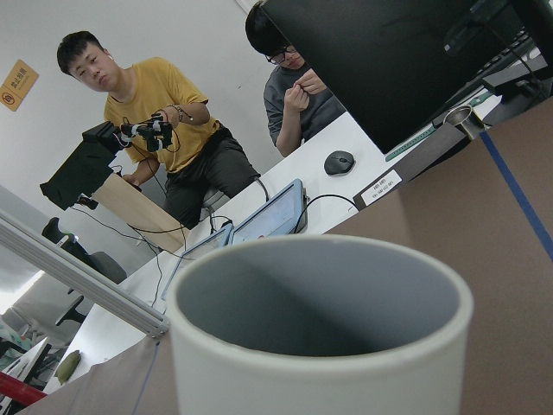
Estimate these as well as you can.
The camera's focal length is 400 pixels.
> Depth-wise, which is further back, the point at (340, 381) or the point at (503, 216)?
Options: the point at (340, 381) | the point at (503, 216)
the point at (503, 216)
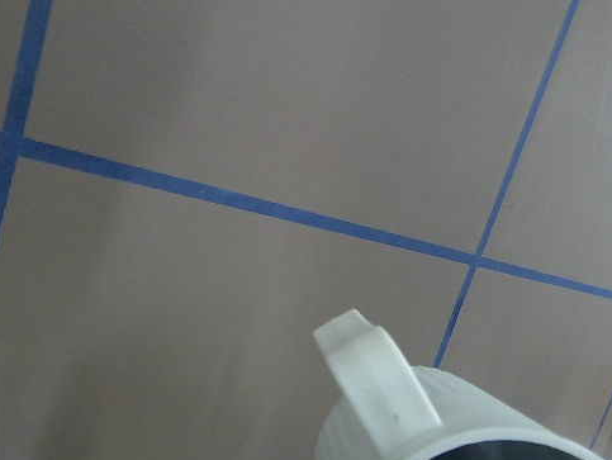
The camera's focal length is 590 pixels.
> Depth-wise, which is further back, the point at (295, 224) or the point at (142, 186)?
Options: the point at (295, 224) | the point at (142, 186)
the point at (295, 224)
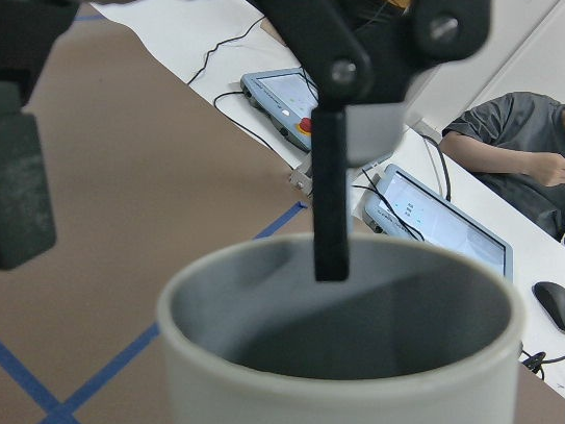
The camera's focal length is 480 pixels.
> Depth-wise, which is further back, the point at (504, 105) or the point at (167, 100)?
Options: the point at (167, 100) | the point at (504, 105)
the point at (504, 105)
